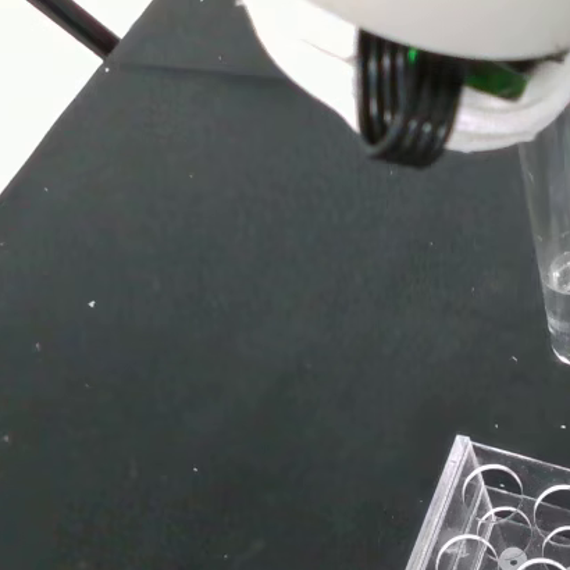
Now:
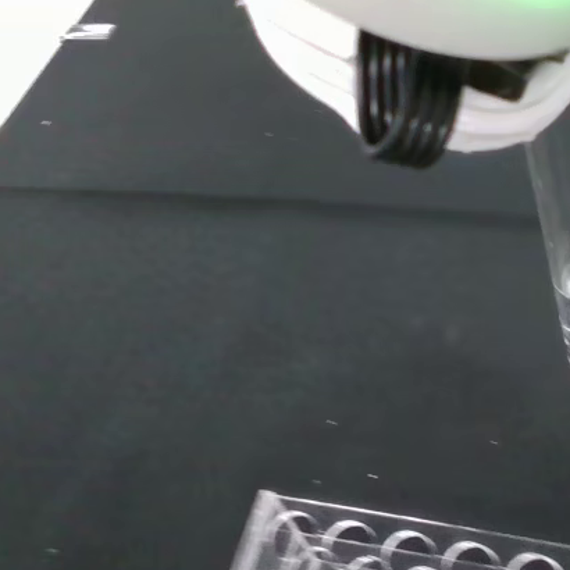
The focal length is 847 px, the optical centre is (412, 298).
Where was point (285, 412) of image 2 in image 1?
[461, 341]
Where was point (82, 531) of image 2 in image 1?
[231, 452]
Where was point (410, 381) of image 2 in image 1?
out of view
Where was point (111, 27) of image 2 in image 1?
out of view
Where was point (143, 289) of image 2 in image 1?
[301, 189]
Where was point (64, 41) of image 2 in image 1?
out of view
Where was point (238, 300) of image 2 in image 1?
[407, 210]
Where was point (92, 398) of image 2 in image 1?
[244, 305]
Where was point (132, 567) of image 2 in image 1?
[286, 500]
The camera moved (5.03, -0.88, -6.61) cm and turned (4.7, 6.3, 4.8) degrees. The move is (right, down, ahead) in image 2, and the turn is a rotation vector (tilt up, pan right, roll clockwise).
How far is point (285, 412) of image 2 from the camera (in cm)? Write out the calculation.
In image 1: (461, 341)
Lens distortion: small
Without the rotation = (461, 341) rotated by (-4.7, -6.3, -4.8) degrees = (374, 411)
Parallax in x = 374 - 285 = 89 px
Pixels from centre = 374 - 412 = -38 px
Depth = (focal length * move right - pixels from centre * move ahead) / parallax = (847 * 5.03 - (-38) * (-6.61)) / 89 = (4260.41 - 251.18) / 89 = 4009.23 / 89 = 45.0 cm
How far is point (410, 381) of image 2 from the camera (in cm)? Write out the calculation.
In image 1: out of view, so can't triangulate
Depth by eye ≈ 45.5 cm
